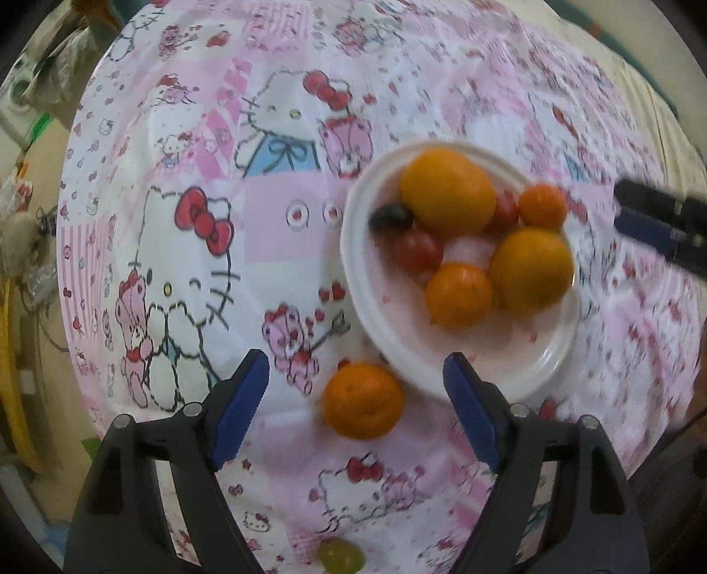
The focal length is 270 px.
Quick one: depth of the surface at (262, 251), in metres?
approx. 0.155 m

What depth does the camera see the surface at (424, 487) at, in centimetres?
approx. 14.2 cm

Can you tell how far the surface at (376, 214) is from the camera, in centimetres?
approx. 16.6 cm

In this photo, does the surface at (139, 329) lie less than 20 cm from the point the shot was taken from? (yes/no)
yes

